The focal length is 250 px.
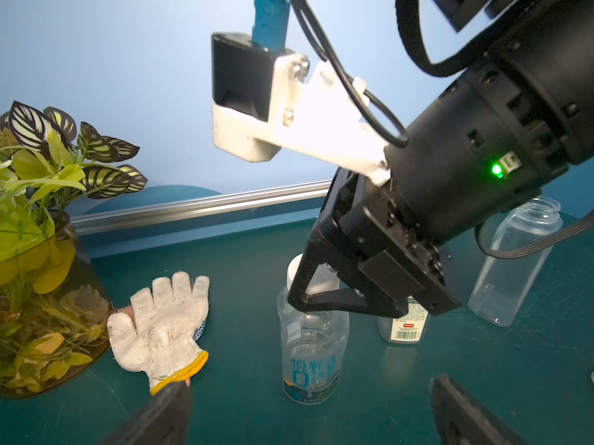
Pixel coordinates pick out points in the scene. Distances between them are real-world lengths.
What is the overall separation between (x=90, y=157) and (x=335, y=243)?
336 millimetres

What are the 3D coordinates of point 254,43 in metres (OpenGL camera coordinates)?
(-0.017, 0.065, -0.105)

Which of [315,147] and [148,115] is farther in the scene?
[148,115]

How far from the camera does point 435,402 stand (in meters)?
0.077

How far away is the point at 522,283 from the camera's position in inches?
11.04

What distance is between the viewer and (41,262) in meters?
0.283

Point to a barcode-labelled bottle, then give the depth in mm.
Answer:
(404, 327), 289 mm

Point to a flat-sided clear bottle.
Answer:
[515,262]

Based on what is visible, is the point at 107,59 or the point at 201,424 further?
the point at 107,59

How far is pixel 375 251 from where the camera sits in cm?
11.4

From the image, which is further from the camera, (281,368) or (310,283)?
(281,368)

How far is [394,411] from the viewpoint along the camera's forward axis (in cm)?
24.3

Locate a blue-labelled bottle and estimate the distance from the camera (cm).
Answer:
(313, 347), 19.5 cm

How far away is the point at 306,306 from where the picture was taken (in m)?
0.164

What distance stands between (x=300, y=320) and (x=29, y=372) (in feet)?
1.100

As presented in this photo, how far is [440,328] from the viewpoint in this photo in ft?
1.046

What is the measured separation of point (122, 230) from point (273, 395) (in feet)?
1.514

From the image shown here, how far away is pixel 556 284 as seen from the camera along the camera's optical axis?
0.364 meters

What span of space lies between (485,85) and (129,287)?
1.723ft

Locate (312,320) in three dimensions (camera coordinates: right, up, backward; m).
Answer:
(0.012, -0.072, -0.187)
